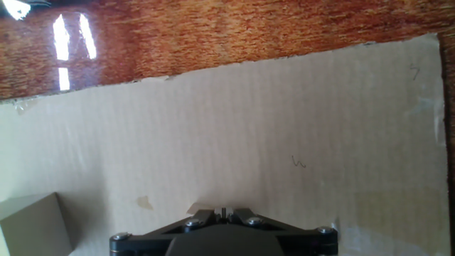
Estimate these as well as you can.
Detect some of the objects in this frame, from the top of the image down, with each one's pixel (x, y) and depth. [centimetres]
- flat cardboard sheet: [352, 139]; 24.2 cm
- gray box: [30, 225]; 26.8 cm

